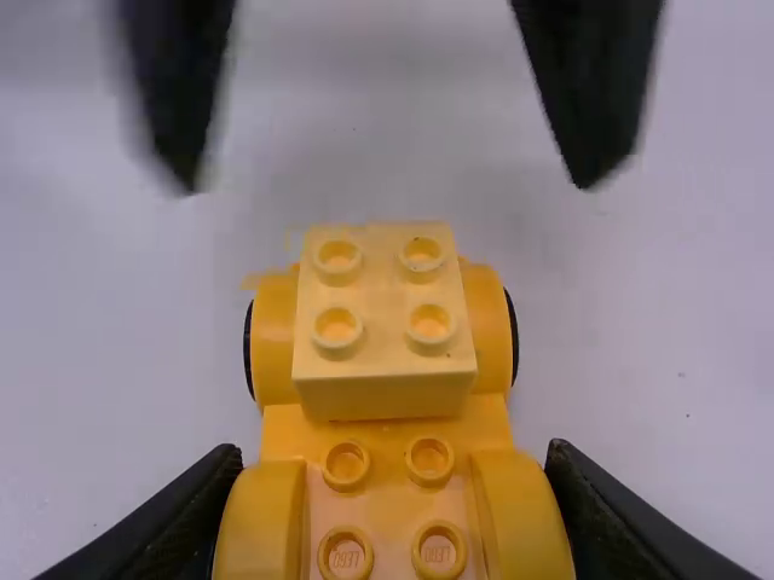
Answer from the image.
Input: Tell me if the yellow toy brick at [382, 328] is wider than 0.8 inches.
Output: yes
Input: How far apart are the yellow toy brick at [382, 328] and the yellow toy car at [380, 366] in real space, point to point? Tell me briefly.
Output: Best guess: 0.3 inches.
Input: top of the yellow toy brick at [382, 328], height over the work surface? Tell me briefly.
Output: It reaches 1.8 inches.
